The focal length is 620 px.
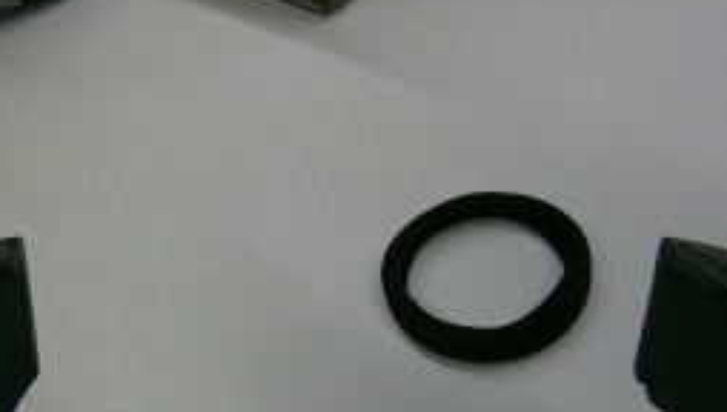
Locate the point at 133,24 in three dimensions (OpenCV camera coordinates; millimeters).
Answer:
(-95, -75, 246)

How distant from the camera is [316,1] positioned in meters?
0.228

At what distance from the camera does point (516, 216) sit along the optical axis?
16.4 centimetres

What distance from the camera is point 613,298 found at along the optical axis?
0.149 m

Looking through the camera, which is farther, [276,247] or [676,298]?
[276,247]

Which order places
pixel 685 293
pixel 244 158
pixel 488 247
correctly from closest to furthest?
pixel 685 293 < pixel 488 247 < pixel 244 158

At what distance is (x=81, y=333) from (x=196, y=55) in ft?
0.380

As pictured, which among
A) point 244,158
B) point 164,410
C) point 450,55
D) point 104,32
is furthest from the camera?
point 104,32

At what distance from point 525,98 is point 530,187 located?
0.116ft

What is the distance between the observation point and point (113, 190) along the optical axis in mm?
185

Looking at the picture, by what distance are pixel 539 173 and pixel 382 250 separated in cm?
4.8

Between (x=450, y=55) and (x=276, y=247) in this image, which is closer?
(x=276, y=247)

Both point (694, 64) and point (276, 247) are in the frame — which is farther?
point (694, 64)

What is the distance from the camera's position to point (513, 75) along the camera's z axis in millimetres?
202

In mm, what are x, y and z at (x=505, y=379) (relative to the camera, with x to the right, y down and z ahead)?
(30, 37, 138)

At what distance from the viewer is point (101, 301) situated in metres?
0.159

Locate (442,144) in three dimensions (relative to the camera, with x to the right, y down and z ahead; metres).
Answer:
(0.022, -0.018, 0.185)

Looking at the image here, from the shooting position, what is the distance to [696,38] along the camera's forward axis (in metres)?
0.205

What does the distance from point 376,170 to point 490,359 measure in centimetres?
6.5

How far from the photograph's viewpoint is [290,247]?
0.544ft

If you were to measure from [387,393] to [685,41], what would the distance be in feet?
0.476

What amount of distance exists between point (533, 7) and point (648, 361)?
15.9cm

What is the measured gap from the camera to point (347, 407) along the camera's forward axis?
0.447 ft
